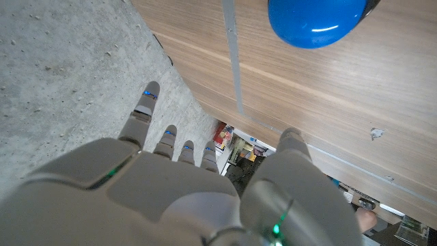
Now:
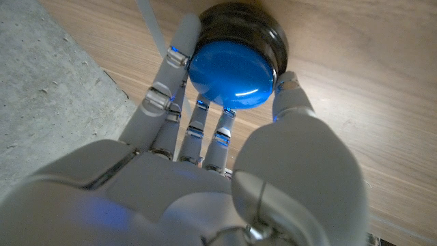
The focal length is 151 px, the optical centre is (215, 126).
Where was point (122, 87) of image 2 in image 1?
[168, 52]
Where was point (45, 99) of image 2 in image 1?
[109, 62]
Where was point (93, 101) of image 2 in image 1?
[145, 66]
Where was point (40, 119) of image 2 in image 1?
[107, 81]
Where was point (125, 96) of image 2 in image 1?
[170, 61]
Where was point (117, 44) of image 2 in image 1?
[175, 0]
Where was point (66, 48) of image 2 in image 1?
[124, 10]
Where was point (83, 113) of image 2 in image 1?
[137, 77]
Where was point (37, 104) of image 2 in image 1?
[104, 66]
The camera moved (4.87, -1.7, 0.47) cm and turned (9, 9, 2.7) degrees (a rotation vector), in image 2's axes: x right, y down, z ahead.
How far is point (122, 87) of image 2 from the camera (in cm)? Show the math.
Same point in image 1: (168, 52)
Lens distortion: small, but non-square pixels can throw off triangulation
Depth by eye ~ 40.1 cm
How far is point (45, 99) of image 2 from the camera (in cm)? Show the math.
Same point in image 1: (109, 62)
Lens distortion: small, but non-square pixels can throw off triangulation
Depth by eye ~ 28.2 cm
